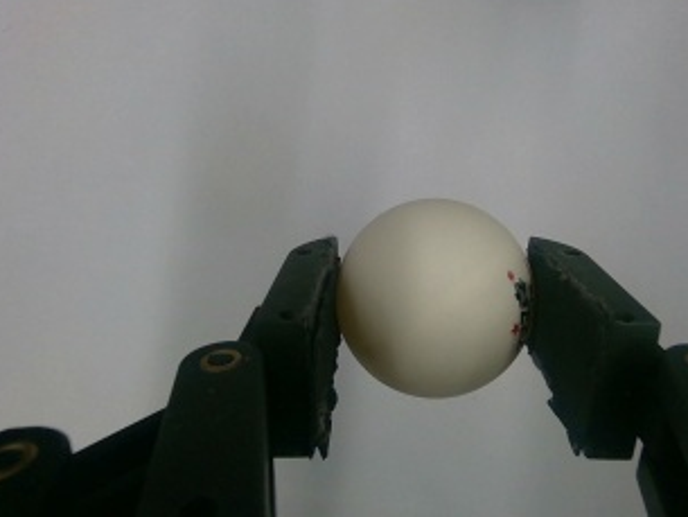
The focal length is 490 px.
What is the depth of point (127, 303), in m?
0.291
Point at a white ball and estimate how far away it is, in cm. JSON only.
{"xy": [434, 272], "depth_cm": 7.9}
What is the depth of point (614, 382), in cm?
6.4
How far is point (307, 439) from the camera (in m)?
0.070
